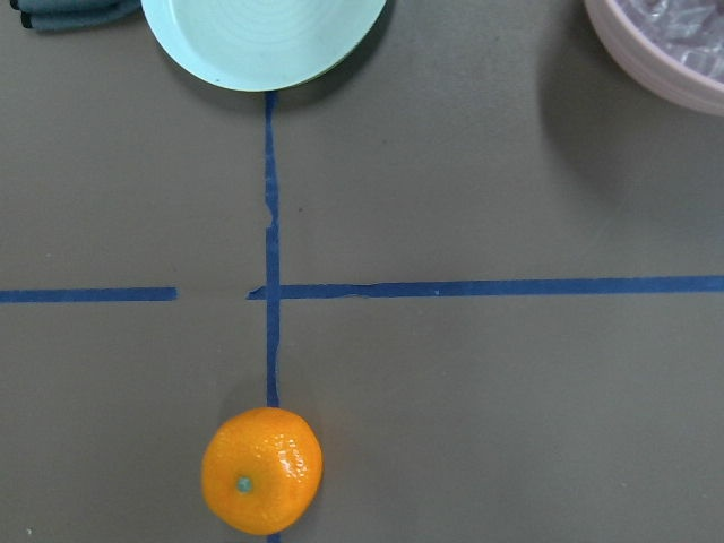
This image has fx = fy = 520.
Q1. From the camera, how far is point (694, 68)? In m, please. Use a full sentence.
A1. The camera sees point (694, 68) at a depth of 0.277 meters.

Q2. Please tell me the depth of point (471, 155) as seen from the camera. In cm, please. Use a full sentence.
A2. Point (471, 155) sits 34.8 centimeters from the camera.

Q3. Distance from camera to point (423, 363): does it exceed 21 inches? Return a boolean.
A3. False

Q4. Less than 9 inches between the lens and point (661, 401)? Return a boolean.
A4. False

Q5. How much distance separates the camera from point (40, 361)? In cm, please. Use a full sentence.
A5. Relative to the camera, point (40, 361) sits at a depth of 39.6 centimeters.

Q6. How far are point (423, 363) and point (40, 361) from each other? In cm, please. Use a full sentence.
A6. The real-world distance between point (423, 363) and point (40, 361) is approximately 28.9 centimeters.

